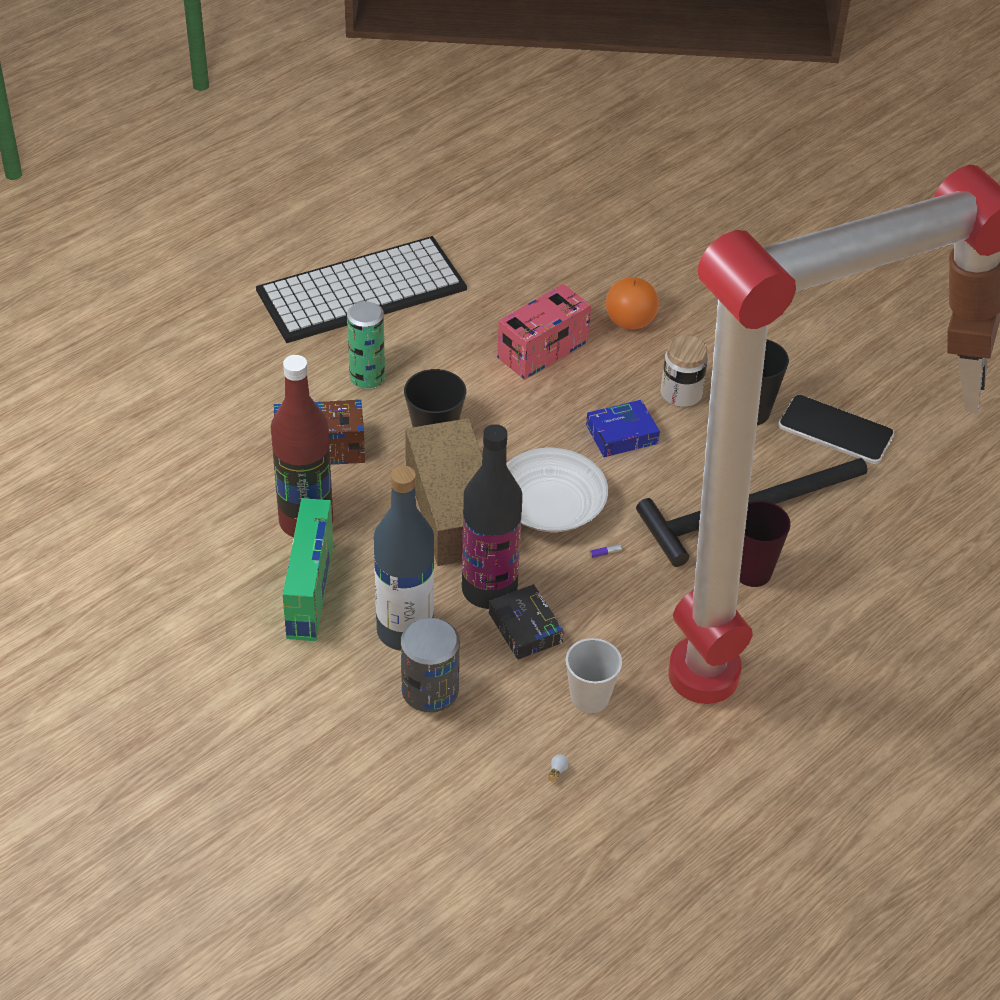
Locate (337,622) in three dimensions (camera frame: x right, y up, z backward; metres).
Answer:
(-0.216, -0.163, -2.562)

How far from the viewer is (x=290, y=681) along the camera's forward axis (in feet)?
8.19

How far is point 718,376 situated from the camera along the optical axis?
6.793 feet

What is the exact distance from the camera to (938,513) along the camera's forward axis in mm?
2724

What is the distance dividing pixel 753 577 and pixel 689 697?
217mm

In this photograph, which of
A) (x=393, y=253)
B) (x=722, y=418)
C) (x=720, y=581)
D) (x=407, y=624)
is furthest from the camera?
(x=393, y=253)

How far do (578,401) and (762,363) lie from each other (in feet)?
2.65

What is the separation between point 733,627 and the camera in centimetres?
239.2

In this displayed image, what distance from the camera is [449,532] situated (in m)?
2.59

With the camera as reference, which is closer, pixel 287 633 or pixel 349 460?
pixel 287 633

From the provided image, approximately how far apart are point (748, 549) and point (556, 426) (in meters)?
0.40

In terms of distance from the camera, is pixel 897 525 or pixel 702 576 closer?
pixel 702 576

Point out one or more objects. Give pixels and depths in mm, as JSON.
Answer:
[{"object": "bottle", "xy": [403, 562], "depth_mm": 2400}, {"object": "can", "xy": [366, 345], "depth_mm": 2788}]

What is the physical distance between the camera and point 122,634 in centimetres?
253.9

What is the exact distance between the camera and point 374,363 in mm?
2819

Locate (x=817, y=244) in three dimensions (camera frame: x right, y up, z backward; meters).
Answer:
(0.331, 0.266, -2.003)

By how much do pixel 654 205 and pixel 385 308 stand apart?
513 mm

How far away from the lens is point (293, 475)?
100.90 inches
